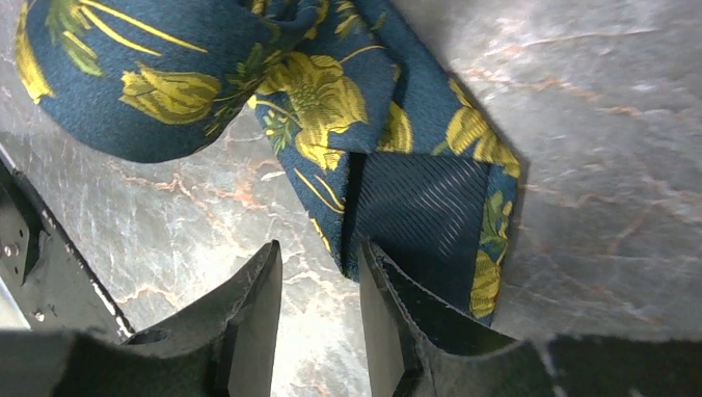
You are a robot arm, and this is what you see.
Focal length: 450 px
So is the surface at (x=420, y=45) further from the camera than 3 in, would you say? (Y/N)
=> Y.
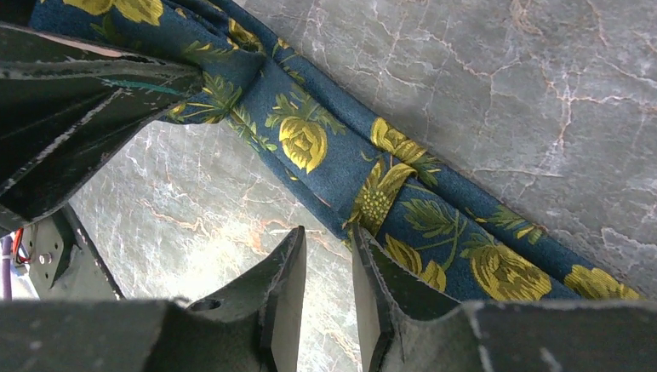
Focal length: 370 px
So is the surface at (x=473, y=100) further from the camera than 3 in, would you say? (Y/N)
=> Y.
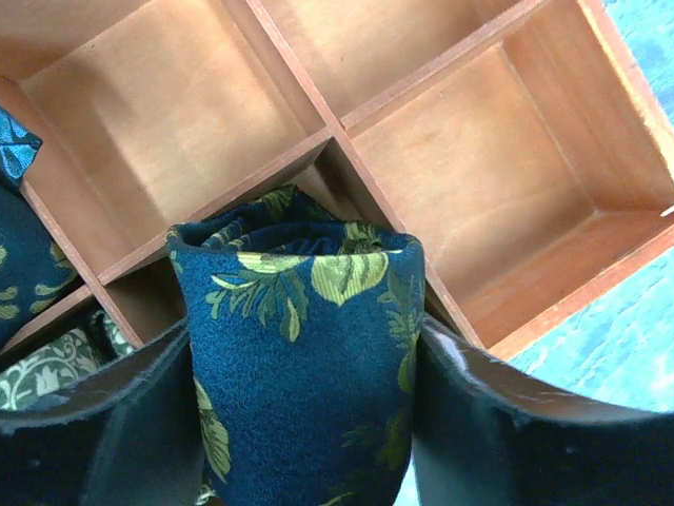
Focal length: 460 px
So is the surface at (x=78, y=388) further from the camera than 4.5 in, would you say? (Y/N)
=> N.
